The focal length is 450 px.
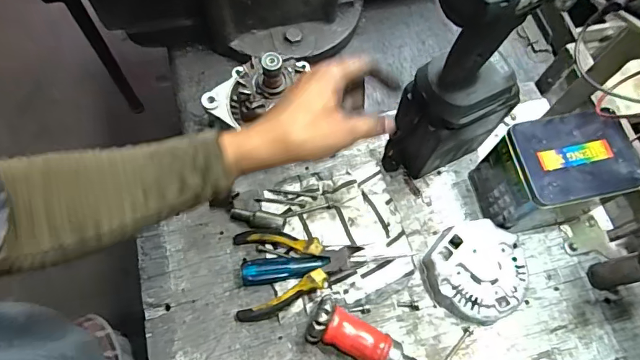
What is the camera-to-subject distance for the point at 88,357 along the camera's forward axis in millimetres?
387

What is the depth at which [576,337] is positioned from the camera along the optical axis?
52.2cm

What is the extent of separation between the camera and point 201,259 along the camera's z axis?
21.11 inches

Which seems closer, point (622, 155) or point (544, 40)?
point (622, 155)

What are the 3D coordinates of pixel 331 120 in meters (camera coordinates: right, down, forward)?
(0.010, -0.051, 0.384)

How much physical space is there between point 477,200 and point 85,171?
1.477 feet

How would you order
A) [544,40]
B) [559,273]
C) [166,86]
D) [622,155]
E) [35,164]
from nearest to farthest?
[35,164] → [622,155] → [559,273] → [544,40] → [166,86]

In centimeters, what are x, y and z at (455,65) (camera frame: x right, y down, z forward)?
(12.4, -10.4, 40.9)

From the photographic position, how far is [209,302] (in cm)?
51.7

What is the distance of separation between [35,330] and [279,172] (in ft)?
1.031

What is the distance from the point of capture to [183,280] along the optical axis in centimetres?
52.5

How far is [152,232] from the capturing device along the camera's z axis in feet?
1.782

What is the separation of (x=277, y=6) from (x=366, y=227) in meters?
0.320

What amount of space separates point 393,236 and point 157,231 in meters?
0.288

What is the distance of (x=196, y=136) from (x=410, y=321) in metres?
0.320

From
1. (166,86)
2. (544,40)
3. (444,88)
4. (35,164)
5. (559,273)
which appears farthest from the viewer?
(166,86)

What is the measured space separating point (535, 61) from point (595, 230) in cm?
28.5

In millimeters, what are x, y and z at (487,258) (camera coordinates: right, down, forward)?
(190, 89, 514)

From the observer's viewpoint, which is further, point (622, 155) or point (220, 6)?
point (220, 6)

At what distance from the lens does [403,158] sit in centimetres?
58.1

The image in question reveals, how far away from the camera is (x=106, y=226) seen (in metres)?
0.366

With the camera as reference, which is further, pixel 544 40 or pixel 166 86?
pixel 166 86

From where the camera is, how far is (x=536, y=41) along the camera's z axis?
712mm
